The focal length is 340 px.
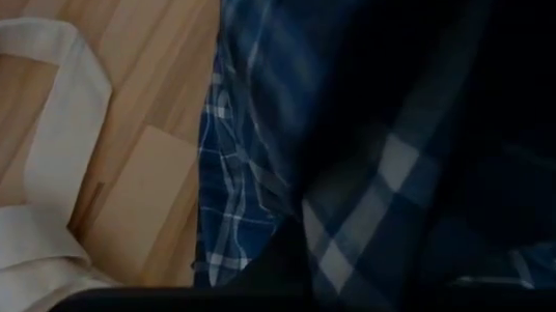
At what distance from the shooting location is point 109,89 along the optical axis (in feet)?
0.80

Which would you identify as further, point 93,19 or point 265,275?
point 93,19

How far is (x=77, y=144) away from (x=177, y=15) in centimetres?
11.8

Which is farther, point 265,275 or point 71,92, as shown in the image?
point 71,92

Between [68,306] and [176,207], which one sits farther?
[176,207]

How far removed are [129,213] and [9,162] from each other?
87 millimetres

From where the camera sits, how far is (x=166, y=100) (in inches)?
9.68

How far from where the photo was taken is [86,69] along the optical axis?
240 millimetres

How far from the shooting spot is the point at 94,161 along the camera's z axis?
0.24 metres

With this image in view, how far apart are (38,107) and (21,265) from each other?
11.1 cm

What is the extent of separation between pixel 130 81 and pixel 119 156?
5.5cm

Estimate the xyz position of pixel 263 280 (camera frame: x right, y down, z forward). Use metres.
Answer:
(-0.003, 0.023, 0.060)

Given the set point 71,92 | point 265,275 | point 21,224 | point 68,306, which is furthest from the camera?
point 71,92

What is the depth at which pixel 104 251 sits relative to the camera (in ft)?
0.75

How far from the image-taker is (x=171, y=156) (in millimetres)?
240

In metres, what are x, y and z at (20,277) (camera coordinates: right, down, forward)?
(-0.139, 0.066, 0.183)

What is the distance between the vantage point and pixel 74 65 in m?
0.24

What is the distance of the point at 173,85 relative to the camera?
248 mm

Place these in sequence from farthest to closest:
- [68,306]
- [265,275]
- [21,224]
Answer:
[21,224] > [265,275] > [68,306]

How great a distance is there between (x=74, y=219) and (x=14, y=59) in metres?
0.12

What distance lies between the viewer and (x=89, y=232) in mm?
230

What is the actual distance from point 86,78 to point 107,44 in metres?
0.03

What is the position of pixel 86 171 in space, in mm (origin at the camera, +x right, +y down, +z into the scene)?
(-132, 11, 235)
